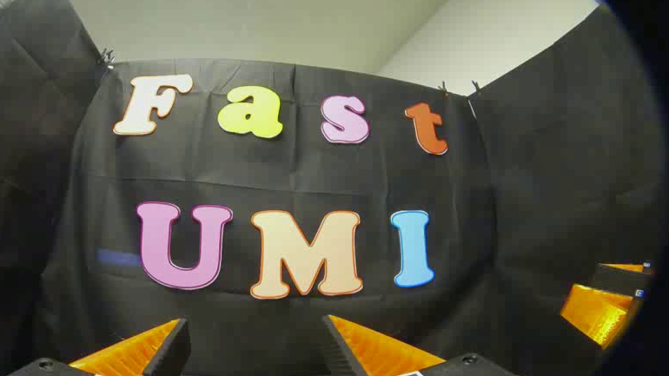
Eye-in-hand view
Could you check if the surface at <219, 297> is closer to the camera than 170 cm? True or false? true
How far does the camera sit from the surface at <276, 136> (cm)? Roughly 87.3 cm from the viewpoint.
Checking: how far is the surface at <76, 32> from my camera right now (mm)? That's 480 mm.
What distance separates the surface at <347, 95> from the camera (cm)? That's 101.0 cm.
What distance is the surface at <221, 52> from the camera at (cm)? It's about 197.1 cm away.
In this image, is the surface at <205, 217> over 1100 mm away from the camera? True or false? false
